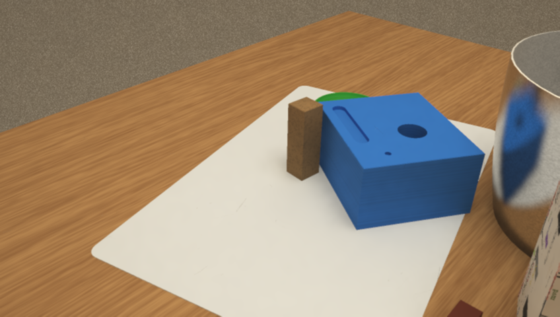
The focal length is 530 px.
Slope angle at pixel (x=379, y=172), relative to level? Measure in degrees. 90
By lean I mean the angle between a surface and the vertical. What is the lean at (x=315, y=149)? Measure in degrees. 0
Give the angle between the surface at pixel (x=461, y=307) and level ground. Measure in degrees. 0
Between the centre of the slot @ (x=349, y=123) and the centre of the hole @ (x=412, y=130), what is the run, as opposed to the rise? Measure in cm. 6.2
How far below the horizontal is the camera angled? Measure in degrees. 32
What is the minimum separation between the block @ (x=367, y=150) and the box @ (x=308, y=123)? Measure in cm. 0.6
